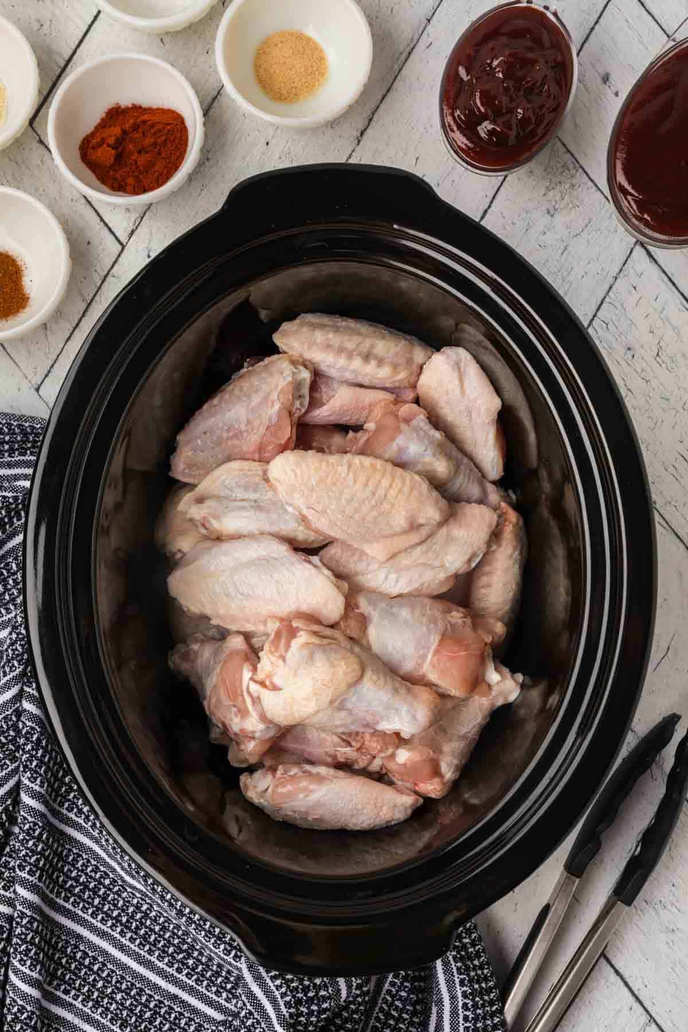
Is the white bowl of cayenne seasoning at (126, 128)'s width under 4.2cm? no
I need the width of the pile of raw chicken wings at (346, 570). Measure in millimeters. 159mm or so.
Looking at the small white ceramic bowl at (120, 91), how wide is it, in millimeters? The small white ceramic bowl at (120, 91): about 79mm.
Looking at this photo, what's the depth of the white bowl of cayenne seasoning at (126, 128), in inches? The camera is 29.8in from the white bowl of cayenne seasoning at (126, 128).
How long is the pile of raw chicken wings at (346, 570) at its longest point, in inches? close to 9.2in
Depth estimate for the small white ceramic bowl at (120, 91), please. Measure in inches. About 29.9in from the camera.
